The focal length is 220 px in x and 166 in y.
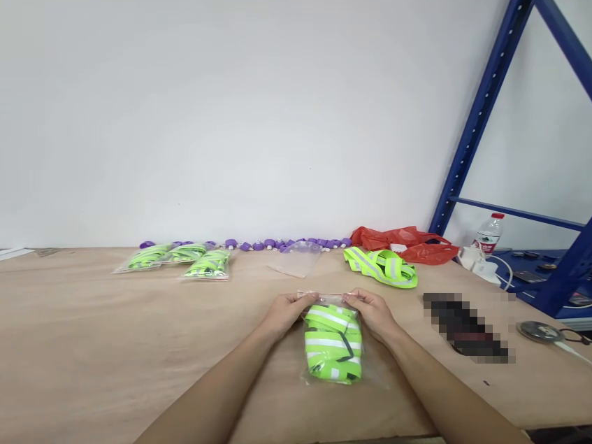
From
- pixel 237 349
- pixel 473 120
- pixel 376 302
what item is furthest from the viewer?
pixel 473 120

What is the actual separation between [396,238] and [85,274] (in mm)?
994

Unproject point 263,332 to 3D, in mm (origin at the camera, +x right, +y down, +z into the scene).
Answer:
(-53, 236, 352)

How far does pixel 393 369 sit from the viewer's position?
13.85 inches

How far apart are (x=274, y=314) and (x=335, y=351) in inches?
4.62

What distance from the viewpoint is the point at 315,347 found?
13.82 inches

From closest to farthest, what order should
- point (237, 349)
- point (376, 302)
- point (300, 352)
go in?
point (237, 349), point (300, 352), point (376, 302)

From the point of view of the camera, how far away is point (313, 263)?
671 mm

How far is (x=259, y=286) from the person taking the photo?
562 millimetres

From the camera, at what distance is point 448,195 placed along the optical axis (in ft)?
2.54

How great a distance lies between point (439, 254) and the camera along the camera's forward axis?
28.86 inches

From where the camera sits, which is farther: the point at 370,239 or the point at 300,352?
the point at 370,239

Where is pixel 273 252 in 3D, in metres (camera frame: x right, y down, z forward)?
(-0.080, 0.138, 0.734)

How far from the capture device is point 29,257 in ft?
2.26

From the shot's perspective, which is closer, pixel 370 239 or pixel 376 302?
pixel 376 302

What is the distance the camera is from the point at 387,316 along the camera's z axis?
394mm

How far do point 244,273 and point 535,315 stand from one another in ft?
2.28

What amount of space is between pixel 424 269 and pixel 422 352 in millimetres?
394

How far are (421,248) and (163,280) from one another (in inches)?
31.41

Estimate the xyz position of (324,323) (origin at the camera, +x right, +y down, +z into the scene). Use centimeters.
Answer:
(4.8, 22.7, 37.4)

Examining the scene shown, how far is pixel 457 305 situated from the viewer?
54.9 cm

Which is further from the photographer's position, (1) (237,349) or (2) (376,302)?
(2) (376,302)

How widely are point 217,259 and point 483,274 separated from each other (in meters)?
0.78
